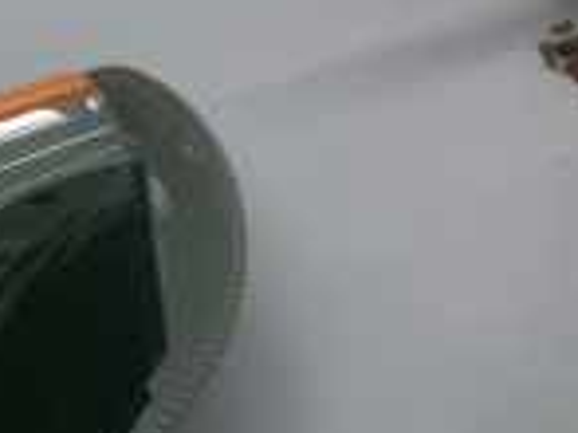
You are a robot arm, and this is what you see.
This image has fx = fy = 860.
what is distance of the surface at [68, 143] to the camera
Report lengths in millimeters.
249 mm
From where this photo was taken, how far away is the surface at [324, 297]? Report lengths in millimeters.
216 mm
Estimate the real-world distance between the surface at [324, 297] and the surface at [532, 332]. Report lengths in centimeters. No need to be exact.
5 cm
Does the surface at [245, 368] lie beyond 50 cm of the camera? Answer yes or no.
no
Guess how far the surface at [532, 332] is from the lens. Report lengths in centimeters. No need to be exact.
21 cm
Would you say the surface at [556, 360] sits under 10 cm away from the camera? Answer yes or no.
no
